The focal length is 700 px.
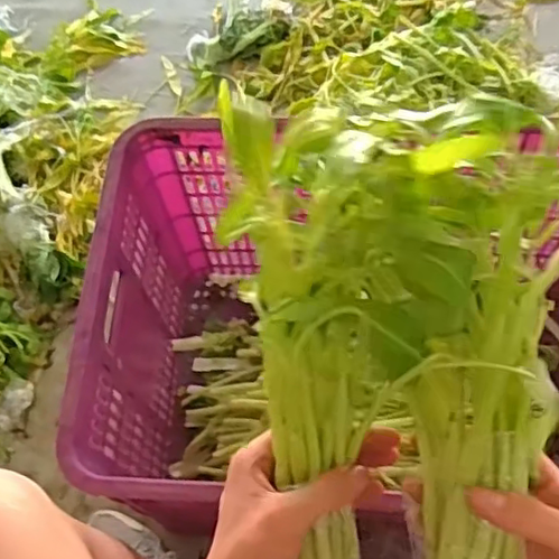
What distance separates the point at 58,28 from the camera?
1.341m

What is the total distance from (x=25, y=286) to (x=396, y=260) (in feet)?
2.858

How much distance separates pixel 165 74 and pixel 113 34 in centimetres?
14.2

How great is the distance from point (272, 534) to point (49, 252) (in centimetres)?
84.3

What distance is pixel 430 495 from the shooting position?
412mm

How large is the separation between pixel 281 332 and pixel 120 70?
3.528ft

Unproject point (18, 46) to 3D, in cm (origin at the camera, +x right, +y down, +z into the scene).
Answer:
(-50.4, -44.8, 135.1)

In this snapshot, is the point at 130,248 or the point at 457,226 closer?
the point at 457,226

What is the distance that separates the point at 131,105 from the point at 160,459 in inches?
26.72

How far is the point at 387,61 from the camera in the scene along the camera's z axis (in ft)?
3.764

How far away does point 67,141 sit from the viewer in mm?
1224

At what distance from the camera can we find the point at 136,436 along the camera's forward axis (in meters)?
0.852

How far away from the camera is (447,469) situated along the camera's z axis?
0.405 metres

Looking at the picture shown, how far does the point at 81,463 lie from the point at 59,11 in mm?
1043

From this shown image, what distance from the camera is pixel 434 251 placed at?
40.0 cm

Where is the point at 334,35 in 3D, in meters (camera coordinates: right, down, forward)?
(0.099, -0.447, 1.312)

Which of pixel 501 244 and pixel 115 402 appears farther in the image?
pixel 115 402

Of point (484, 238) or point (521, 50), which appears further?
point (521, 50)

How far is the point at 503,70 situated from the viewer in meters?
1.228

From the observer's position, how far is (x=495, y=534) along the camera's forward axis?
0.393 metres

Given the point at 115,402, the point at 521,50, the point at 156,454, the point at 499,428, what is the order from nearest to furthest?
the point at 499,428
the point at 115,402
the point at 156,454
the point at 521,50

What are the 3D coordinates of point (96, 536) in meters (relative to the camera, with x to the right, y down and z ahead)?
(-0.147, 0.206, 0.546)

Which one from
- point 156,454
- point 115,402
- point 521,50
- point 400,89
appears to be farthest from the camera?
point 521,50
